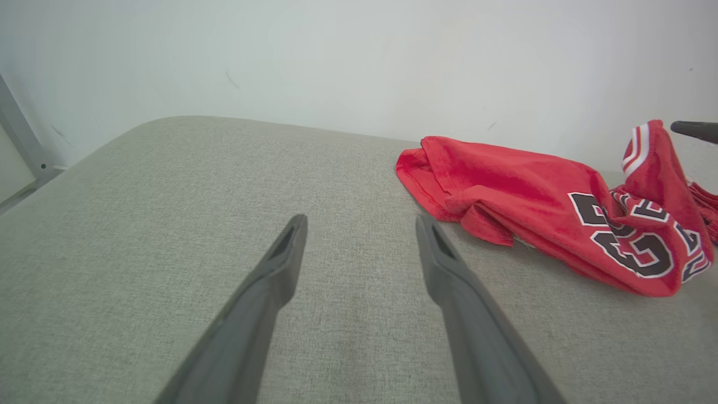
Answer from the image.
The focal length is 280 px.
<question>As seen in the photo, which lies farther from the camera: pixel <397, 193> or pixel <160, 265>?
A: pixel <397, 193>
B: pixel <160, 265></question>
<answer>A</answer>
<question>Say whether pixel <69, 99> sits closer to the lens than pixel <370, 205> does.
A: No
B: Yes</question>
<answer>A</answer>
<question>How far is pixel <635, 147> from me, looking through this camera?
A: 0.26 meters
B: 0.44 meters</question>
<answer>A</answer>
